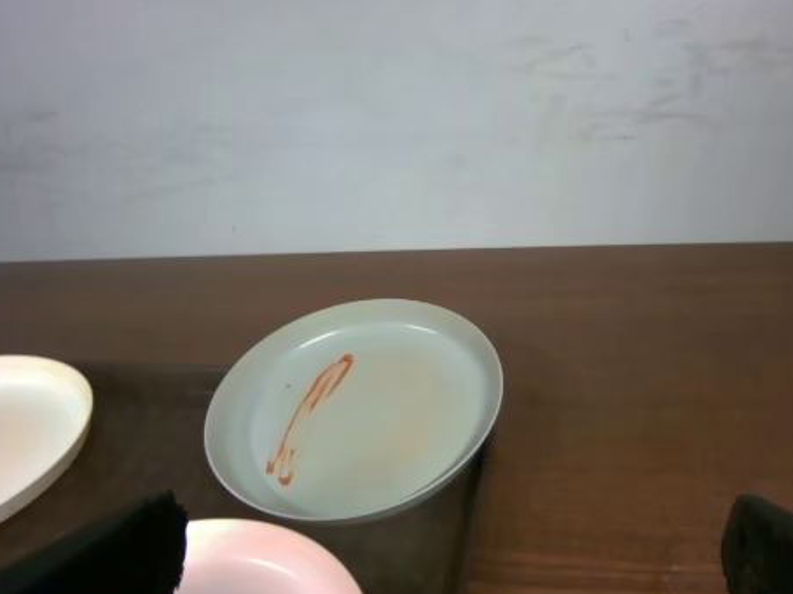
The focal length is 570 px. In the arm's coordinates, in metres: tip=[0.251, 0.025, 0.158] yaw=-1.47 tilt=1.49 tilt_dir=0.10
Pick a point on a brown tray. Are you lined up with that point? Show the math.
Brown tray: at (138, 460)
Going straight down, the gripper lands: below the image
Error right in the image ≈ -0.220 m
Error up in the image ≈ 0.209 m
Image right, in the arm's axes = (cos(yaw), sin(yaw)) = (cos(-1.47), sin(-1.47)) = (0.101, -0.995)
Image up, in the arm's axes = (-sin(yaw), cos(yaw)) = (0.995, 0.101)
Move = error right × image right + error up × image up = -0.220 × (0.101, -0.995) + 0.209 × (0.995, 0.101) = (0.186, 0.240) m
Target = tip + move = (0.251, 0.025) + (0.186, 0.240) = (0.437, 0.265) m
Distance to move = √(0.186² + 0.240²) = 0.304 m
Lined up (within 0.02 m)? 0.304 ≥ 0.02, so no
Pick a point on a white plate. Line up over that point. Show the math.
White plate: at (353, 411)
Going straight down, the gripper lands: below the image
Error right in the image ≈ -0.081 m
Error up in the image ≈ 0.237 m
Image right, in the arm's axes = (cos(yaw), sin(yaw)) = (cos(-1.47), sin(-1.47)) = (0.101, -0.995)
Image up, in the arm's axes = (-sin(yaw), cos(yaw)) = (0.995, 0.101)
Move = error right × image right + error up × image up = -0.081 × (0.101, -0.995) + 0.237 × (0.995, 0.101) = (0.228, 0.105) m
Target = tip + move = (0.251, 0.025) + (0.228, 0.105) = (0.479, 0.130) m
Distance to move = √(0.228² + 0.105²) = 0.251 m
Lined up already (within 0.02 m)? 0.251 ≥ 0.02, so no
